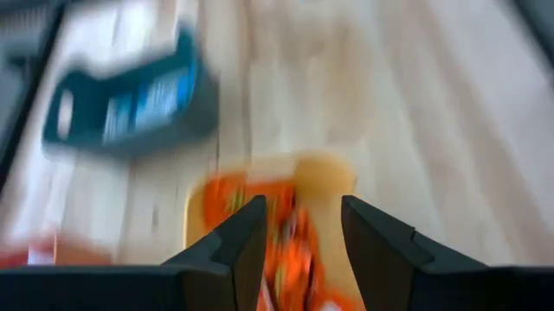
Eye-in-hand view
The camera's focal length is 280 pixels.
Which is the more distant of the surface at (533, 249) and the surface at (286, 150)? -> surface at (286, 150)
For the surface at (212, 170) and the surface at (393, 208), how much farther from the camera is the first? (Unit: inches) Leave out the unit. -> 2.8
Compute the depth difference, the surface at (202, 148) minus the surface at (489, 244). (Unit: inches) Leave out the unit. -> 4.7
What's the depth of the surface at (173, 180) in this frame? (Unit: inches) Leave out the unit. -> 13.7
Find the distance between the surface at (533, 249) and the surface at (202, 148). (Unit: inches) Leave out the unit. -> 13.5
